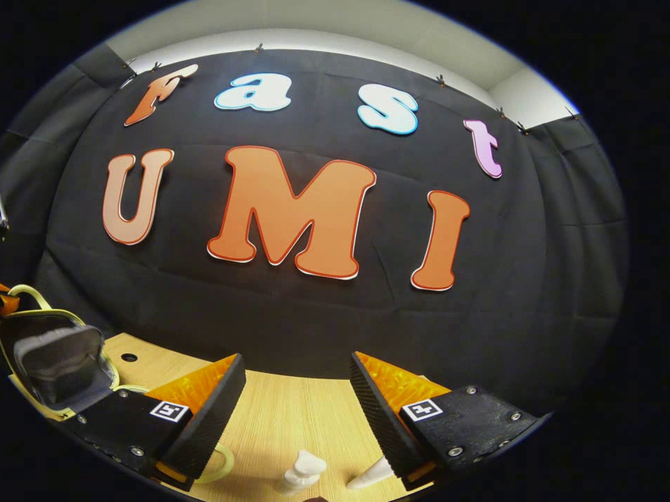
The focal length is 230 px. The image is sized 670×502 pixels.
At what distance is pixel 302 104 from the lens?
1.551 ft

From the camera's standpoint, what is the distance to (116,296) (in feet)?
1.277

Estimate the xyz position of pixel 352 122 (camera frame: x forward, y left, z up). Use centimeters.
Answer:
(49.6, -6.4, 38.1)

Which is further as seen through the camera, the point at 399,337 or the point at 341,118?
the point at 399,337

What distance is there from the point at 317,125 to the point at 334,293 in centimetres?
47.3

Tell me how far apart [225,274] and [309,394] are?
0.429 m

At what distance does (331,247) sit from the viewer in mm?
492

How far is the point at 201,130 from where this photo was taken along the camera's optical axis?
42.5cm

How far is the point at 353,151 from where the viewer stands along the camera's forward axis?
49.7 centimetres

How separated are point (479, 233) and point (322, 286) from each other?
51.7 centimetres

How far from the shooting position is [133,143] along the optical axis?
1.220 ft

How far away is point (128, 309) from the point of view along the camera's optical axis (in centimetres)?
40.7

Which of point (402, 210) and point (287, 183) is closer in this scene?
point (287, 183)

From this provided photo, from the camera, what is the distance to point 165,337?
1.487ft

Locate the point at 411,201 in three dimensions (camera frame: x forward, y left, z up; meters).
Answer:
(0.531, -0.197, 0.141)

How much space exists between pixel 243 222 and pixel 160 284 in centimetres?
29.1

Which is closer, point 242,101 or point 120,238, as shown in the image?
point 120,238

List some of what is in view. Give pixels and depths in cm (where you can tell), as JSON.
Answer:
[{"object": "pale wood-grain table", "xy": [278, 418], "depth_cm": 35.5}, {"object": "suitcase", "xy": [55, 359]}]
